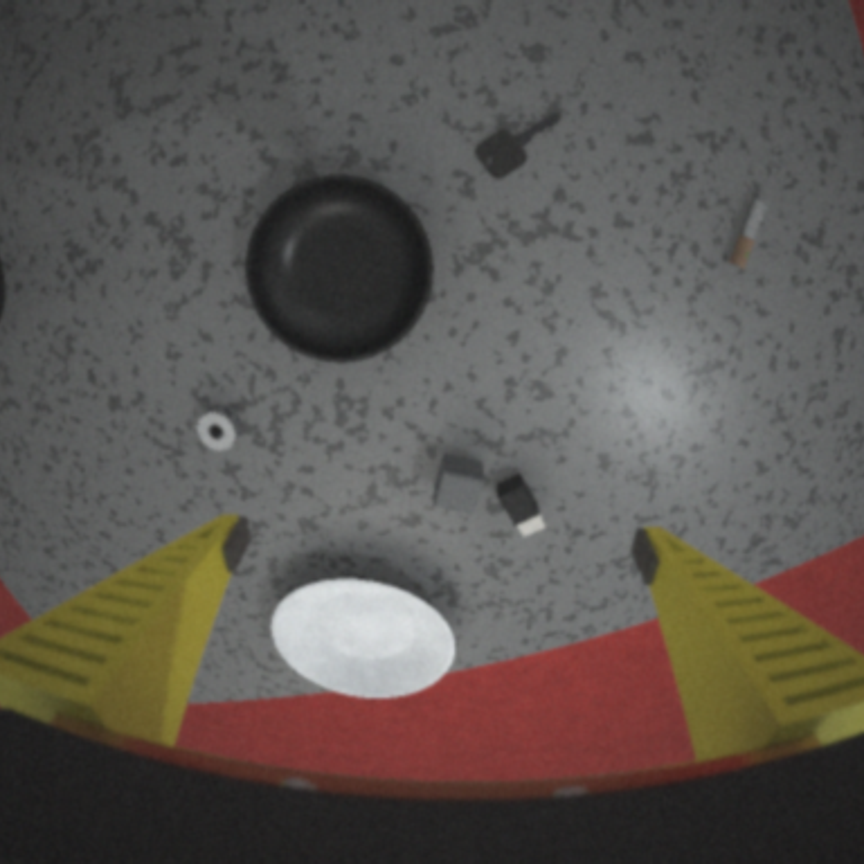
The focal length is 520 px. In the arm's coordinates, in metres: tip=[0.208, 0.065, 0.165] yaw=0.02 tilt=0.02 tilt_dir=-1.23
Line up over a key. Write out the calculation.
Key: pixel (509, 147)
Going straight down, the gripper lands at: (445, 327)
Gap right in the picture ≈ 0.031 m
Gap up in the picture ≈ 0.104 m
Picture right, in the arm's axes = (cos(yaw), sin(yaw)) = (cos(0.02), sin(0.02)) = (1.000, 0.020)
Picture up, in the arm's axes = (-sin(yaw), cos(yaw)) = (-0.020, 1.000)
Move = gap right * picture right + gap up * picture up = 0.031 * (1.000, 0.020) + 0.104 * (-0.020, 1.000) = (0.029, 0.105) m
New position = tip + move = (0.208, 0.065) + (0.029, 0.105) = (0.237, 0.170) m
Distance to move = sqrt(0.029^2 + 0.105^2) = 0.109 m
Already lined up (within 0.02 m)? 0.109 >= 0.02, so no
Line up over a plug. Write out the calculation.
Plug: pixel (520, 505)
Going straight down, the gripper lands at: (445, 327)
Gap right in the picture ≈ 0.052 m
Gap up in the picture ≈ -0.111 m
Picture right, in the arm's axes = (cos(yaw), sin(yaw)) = (cos(0.02), sin(0.02)) = (1.000, 0.020)
Picture up, in the arm's axes = (-sin(yaw), cos(yaw)) = (-0.020, 1.000)
Move = gap right * picture right + gap up * picture up = 0.052 * (1.000, 0.020) + (-0.111) * (-0.020, 1.000) = (0.054, -0.110) m
New position = tip + move = (0.208, 0.065) + (0.054, -0.110) = (0.262, -0.045) m
Distance to move = sqrt(0.054^2 + (-0.110)^2) = 0.123 m
Already lined up (within 0.02 m)? 0.123 >= 0.02, so no
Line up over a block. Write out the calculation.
Block: pixel (457, 484)
Going straight down, the gripper lands at: (445, 327)
Gap right in the picture ≈ 0.010 m
Gap up in the picture ≈ -0.091 m
Picture right, in the arm's axes = (cos(yaw), sin(yaw)) = (cos(0.02), sin(0.02)) = (1.000, 0.020)
Picture up, in the arm's axes = (-sin(yaw), cos(yaw)) = (-0.020, 1.000)
Move = gap right * picture right + gap up * picture up = 0.010 * (1.000, 0.020) + (-0.091) * (-0.020, 1.000) = (0.012, -0.091) m
New position = tip + move = (0.208, 0.065) + (0.012, -0.091) = (0.220, -0.026) m
Distance to move = sqrt(0.012^2 + (-0.091)^2) = 0.092 m
Already lined up (within 0.02 m)? 0.092 >= 0.02, so no
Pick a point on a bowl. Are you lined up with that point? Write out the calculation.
Bowl: pixel (338, 268)
Going straight down, the gripper lands at: (445, 327)
Gap right in the picture ≈ -0.061 m
Gap up in the picture ≈ 0.034 m
Picture right, in the arm's axes = (cos(yaw), sin(yaw)) = (cos(0.02), sin(0.02)) = (1.000, 0.020)
Picture up, in the arm's axes = (-sin(yaw), cos(yaw)) = (-0.020, 1.000)
Move = gap right * picture right + gap up * picture up = -0.061 * (1.000, 0.020) + 0.034 * (-0.020, 1.000) = (-0.062, 0.033) m
New position = tip + move = (0.208, 0.065) + (-0.062, 0.033) = (0.146, 0.098) m
Distance to move = sqrt((-0.062)^2 + 0.033^2) = 0.070 m
Lined up (within 0.02 m)? 0.070 >= 0.02, so no
